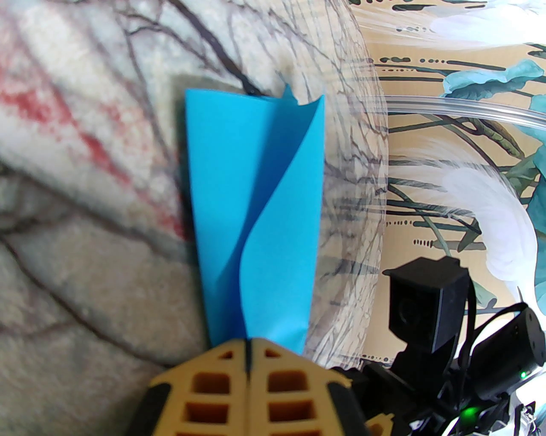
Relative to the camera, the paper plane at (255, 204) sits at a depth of 9 cm.
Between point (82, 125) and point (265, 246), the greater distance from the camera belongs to point (265, 246).
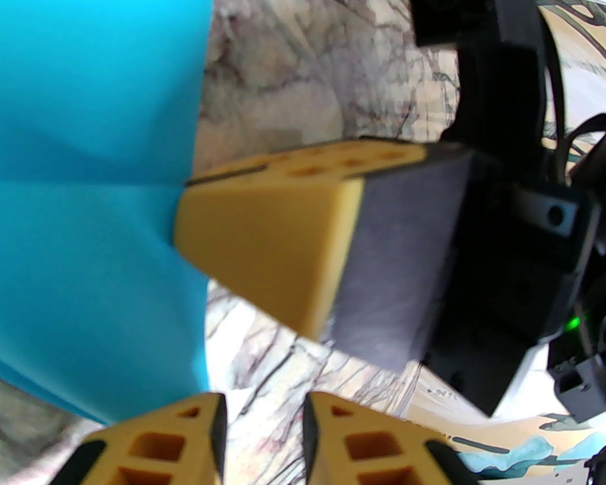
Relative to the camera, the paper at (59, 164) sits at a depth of 6 cm.
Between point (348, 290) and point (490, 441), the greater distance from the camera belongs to point (490, 441).
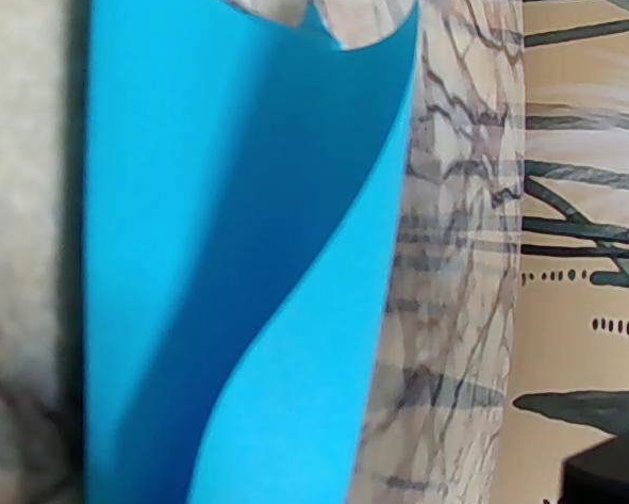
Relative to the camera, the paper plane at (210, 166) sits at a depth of 9 cm.
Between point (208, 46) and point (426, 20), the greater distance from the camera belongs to point (426, 20).
